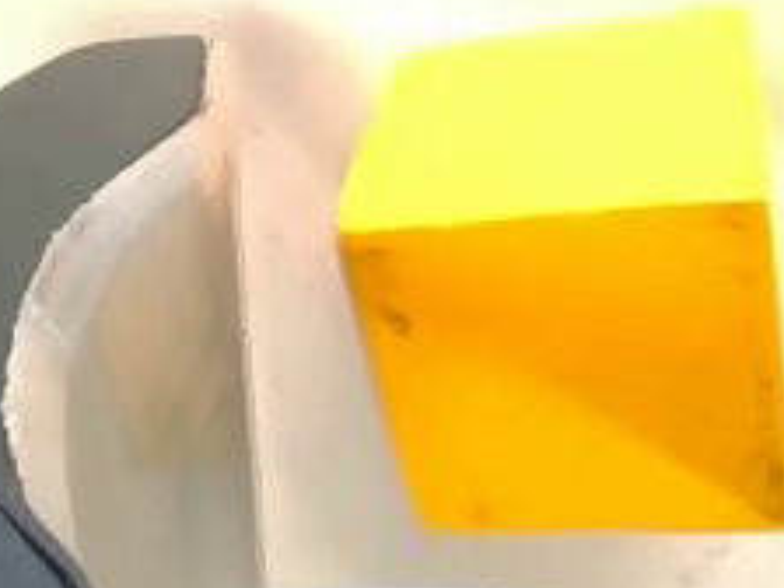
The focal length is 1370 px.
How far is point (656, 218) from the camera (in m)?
0.123
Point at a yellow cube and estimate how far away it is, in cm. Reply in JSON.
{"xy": [558, 194], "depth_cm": 12.9}
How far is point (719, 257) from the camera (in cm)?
12.3
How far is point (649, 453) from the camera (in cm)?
13.6
